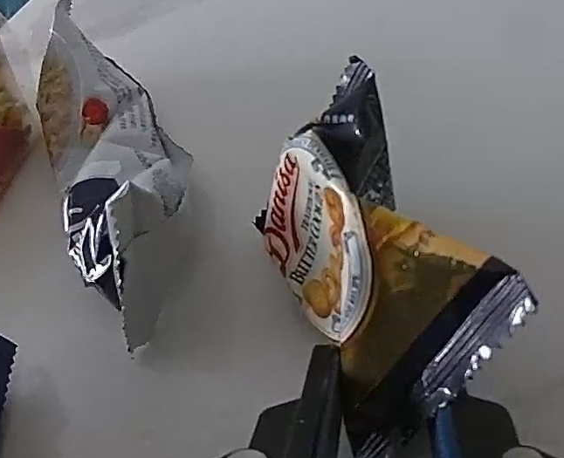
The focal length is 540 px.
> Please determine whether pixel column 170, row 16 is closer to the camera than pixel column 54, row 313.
No
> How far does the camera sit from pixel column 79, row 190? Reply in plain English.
About 6.0 in from the camera.
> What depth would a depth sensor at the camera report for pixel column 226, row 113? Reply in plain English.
Close to 7.7 in.
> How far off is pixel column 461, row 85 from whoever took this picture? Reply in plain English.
7.1 in.
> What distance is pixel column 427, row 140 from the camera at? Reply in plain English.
Estimated at 6.6 in.
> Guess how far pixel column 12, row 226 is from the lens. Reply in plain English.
I'd estimate 7.4 in.
